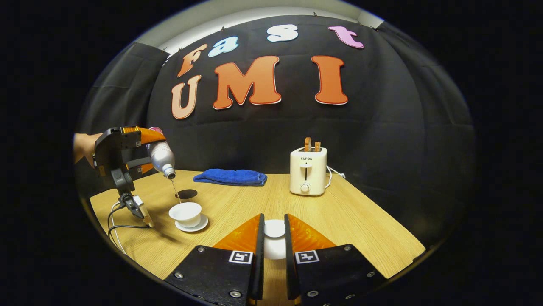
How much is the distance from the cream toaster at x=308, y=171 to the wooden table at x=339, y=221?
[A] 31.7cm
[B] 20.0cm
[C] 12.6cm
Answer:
[B]
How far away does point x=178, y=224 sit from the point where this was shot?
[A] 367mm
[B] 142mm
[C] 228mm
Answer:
[C]
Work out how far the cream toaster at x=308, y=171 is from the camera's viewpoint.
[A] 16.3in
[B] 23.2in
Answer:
[A]
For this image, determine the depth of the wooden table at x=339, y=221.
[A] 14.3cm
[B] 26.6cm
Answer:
[B]
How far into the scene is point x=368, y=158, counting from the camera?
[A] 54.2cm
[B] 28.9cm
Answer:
[A]
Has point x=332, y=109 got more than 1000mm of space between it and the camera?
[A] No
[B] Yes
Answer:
[A]
